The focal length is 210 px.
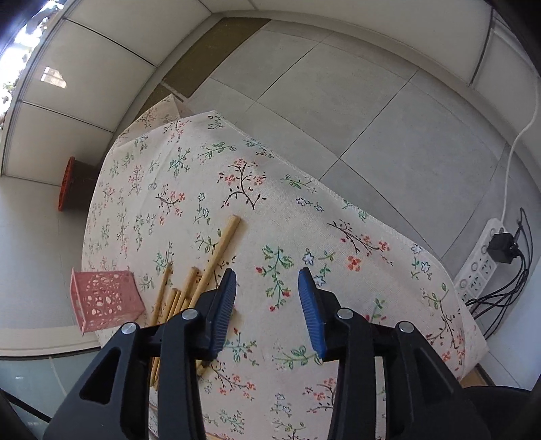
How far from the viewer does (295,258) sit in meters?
0.159

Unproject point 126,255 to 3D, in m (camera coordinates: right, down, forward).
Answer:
(-0.225, 0.051, 0.278)

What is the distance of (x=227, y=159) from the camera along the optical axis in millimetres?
199

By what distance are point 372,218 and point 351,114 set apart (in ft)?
1.138

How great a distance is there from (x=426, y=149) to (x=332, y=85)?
27.6cm

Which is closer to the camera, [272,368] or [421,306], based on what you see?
[421,306]

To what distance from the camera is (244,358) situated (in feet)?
0.561

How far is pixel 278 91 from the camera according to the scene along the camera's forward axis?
0.487 m

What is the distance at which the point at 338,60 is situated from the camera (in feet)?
1.363

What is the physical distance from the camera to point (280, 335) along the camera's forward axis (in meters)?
0.158

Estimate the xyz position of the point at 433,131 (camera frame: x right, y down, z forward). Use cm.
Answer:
(36.3, -20.1, 31.2)

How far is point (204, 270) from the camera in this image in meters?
0.199

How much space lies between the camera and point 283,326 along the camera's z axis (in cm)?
15.8

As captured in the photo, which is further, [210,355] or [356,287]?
[356,287]

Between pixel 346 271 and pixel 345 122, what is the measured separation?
0.392 metres

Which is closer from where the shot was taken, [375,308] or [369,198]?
[375,308]

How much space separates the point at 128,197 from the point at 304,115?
1.376 ft
